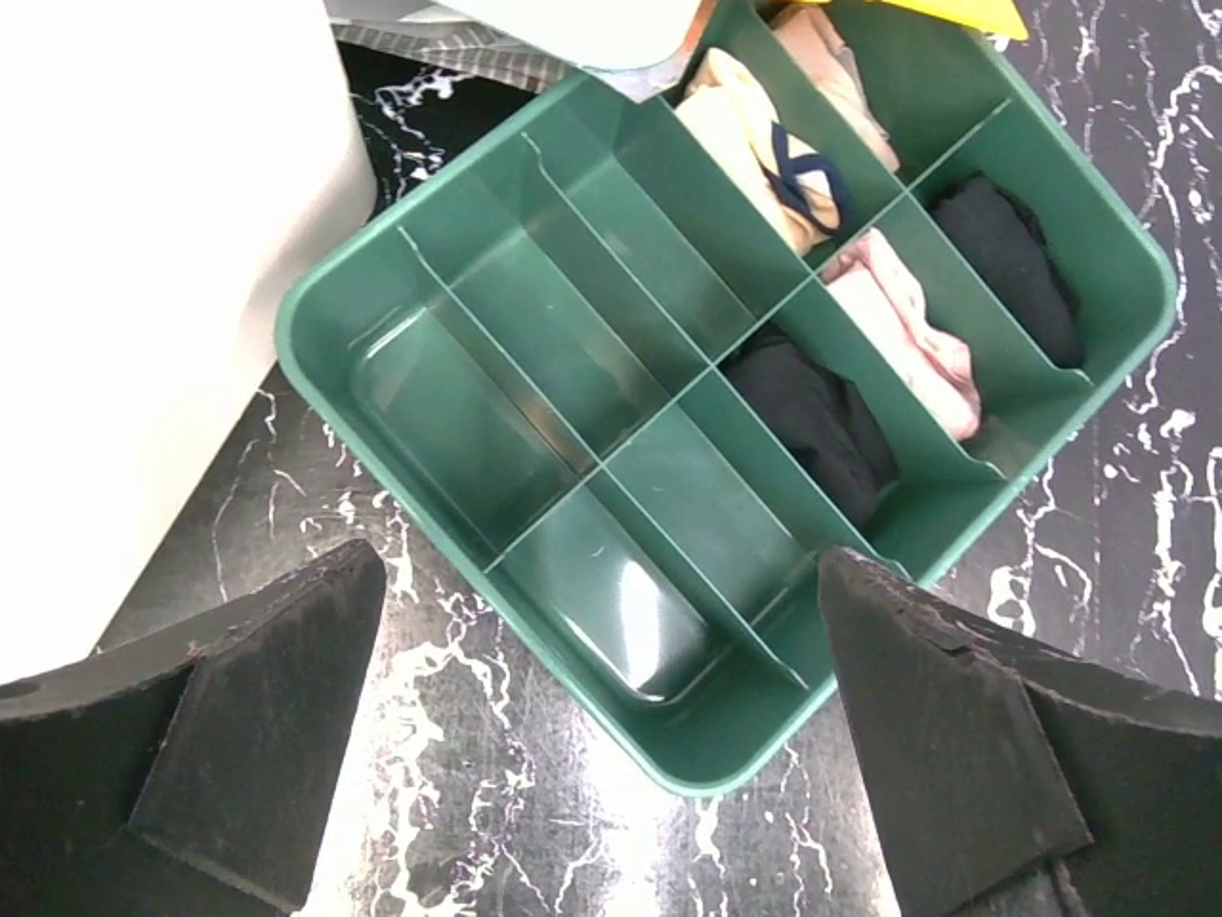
[request] How far away from the viewer does the black fabric at 995,230 sit?
(a) 7.8 centimeters
(b) 31.9 centimeters
(c) 64.3 centimeters
(d) 15.8 centimeters
[reply] (b) 31.9 centimeters
[request] how long is the black fabric at 995,230
(a) 4.0 centimeters
(b) 8.3 centimeters
[reply] (b) 8.3 centimeters
[request] To grasp the black fabric at 995,230, what opening width is needed?
[reply] 2.8 centimeters
